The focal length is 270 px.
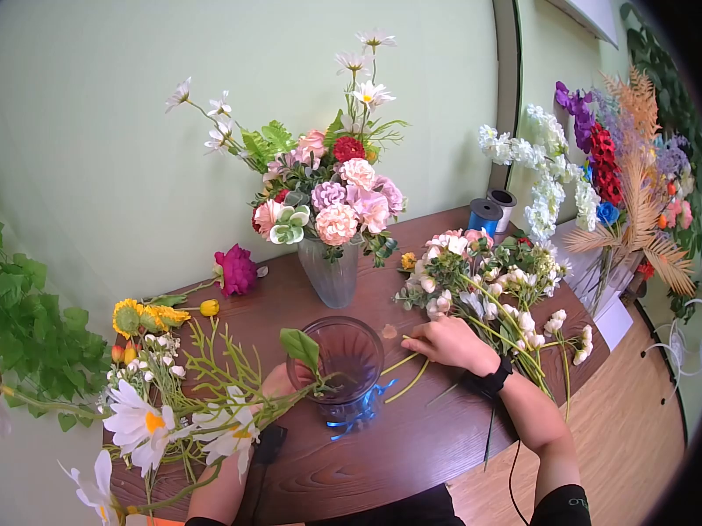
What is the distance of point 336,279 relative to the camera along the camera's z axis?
1.528ft

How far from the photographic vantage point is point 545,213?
1.800 ft

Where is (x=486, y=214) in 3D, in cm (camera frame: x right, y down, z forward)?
(33.2, -11.7, 58.7)

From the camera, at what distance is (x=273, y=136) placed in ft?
1.166

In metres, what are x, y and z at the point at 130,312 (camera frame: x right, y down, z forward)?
(-0.518, 0.118, 0.473)

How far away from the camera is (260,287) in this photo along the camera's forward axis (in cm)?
61.8

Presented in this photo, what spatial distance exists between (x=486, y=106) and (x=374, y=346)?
2.295 feet

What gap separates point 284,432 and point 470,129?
80.8 cm

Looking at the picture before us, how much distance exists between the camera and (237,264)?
22.71 inches

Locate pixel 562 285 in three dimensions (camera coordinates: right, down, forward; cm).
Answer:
(54.0, 5.3, 52.4)

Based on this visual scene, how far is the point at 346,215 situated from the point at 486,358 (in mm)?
297

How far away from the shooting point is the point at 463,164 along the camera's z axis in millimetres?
693

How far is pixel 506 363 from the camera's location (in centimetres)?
34.1

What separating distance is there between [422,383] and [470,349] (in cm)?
10.7

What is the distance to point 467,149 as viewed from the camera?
665 mm

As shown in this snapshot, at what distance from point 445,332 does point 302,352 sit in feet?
0.836

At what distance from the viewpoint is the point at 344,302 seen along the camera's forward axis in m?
0.525
